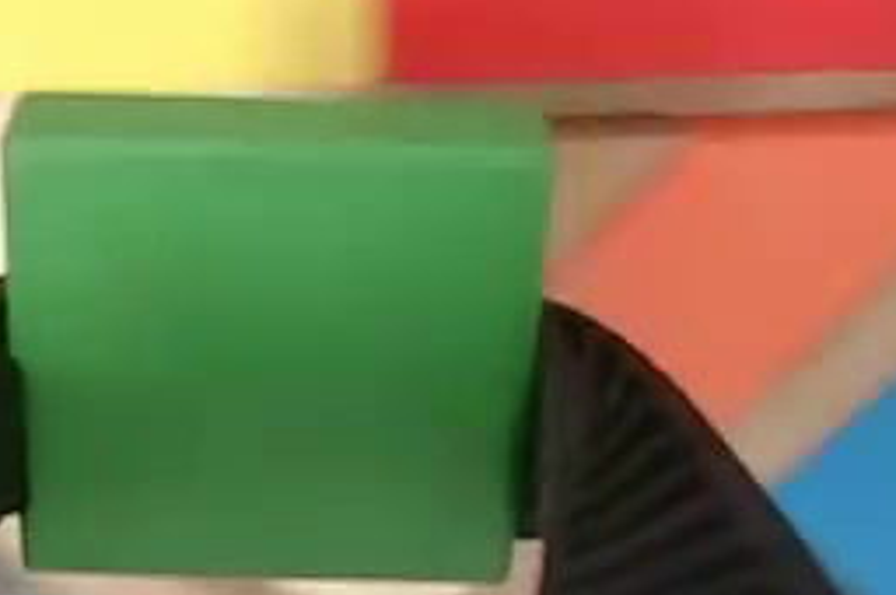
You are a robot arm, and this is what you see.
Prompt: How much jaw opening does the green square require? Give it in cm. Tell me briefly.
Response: The green square: about 3.8 centimetres.

